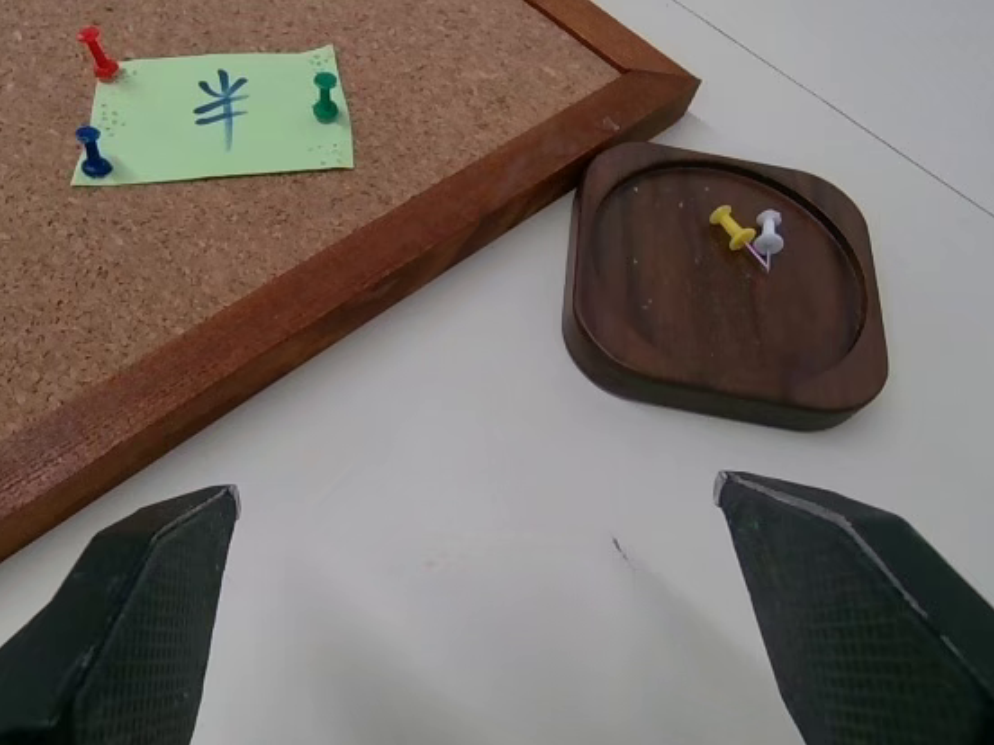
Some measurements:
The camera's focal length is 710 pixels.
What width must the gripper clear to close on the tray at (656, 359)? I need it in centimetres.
Probably around 9.0 cm.
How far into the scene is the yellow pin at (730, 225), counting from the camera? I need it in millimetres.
Looks like 206 mm.
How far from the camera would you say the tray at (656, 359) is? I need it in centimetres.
Estimated at 18.8 cm.
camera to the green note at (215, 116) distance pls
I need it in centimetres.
21.2 cm.
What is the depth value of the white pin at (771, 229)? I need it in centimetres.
20.6 cm from the camera.
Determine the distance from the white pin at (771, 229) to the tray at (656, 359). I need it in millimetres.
Around 60 mm.
